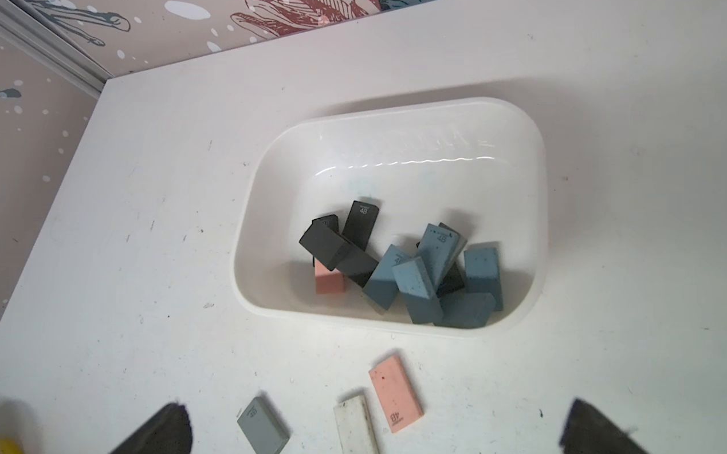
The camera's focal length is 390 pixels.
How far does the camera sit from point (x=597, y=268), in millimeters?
274 mm
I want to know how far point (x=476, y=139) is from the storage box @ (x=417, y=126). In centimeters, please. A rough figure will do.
5 cm
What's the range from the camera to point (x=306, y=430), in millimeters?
324 mm
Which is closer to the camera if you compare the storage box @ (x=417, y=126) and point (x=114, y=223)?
the storage box @ (x=417, y=126)
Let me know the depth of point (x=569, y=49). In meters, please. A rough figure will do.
0.34 m
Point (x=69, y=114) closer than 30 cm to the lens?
no
